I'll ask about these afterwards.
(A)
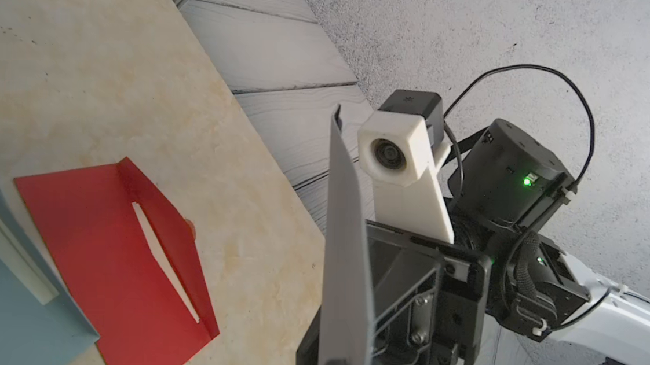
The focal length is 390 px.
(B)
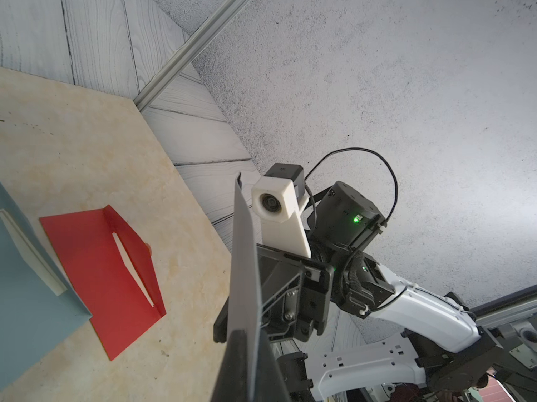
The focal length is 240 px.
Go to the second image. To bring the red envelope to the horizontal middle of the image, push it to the right.
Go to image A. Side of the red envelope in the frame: left.
